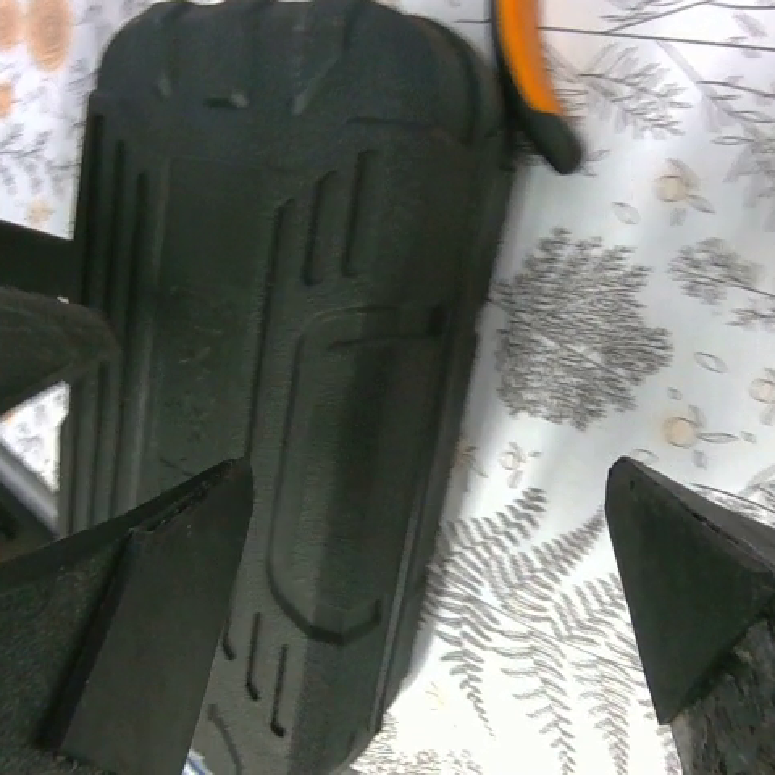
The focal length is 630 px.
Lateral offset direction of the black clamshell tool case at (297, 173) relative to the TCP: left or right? left
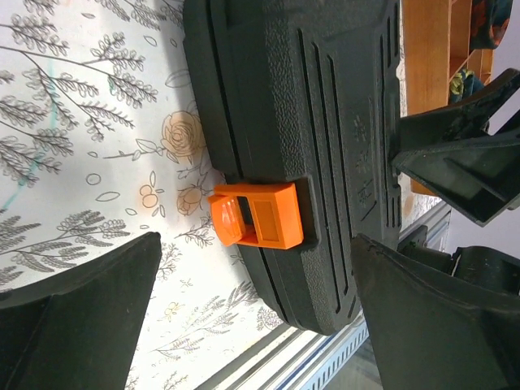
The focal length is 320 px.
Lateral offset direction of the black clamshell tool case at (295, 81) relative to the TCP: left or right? right
